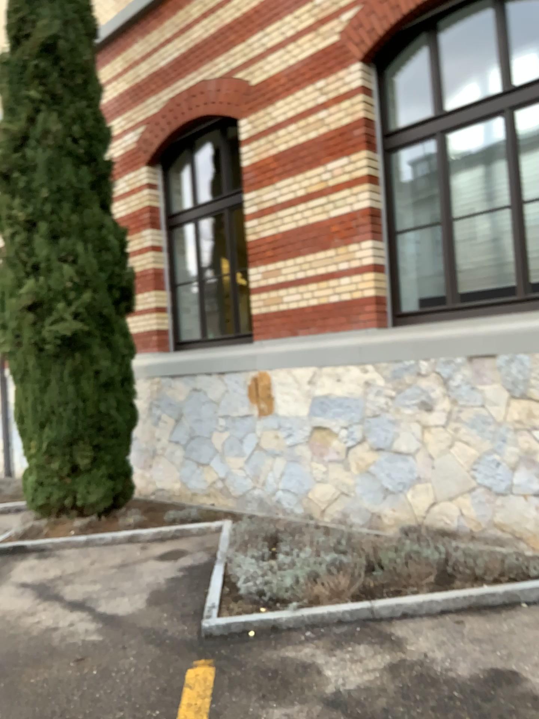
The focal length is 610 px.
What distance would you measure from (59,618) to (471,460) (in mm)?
3122

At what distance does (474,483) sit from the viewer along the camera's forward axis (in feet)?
15.0

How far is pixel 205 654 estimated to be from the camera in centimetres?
328

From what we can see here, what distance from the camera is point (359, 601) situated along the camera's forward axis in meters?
3.66

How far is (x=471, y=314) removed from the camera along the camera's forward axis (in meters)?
4.99

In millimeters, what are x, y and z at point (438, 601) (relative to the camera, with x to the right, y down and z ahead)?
(999, 1468, 3564)

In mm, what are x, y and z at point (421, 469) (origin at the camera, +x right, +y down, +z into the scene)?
(1229, 944, 4867)

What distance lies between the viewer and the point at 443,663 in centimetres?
295

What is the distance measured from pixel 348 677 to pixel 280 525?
181 cm

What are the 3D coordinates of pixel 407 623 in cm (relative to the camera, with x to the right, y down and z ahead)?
(78, 153, 341)

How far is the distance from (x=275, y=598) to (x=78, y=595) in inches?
63.2

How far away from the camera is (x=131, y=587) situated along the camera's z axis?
4.45m

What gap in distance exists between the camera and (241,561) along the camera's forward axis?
13.6 feet

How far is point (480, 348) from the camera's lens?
4.53m

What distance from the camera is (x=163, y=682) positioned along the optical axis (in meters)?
3.03
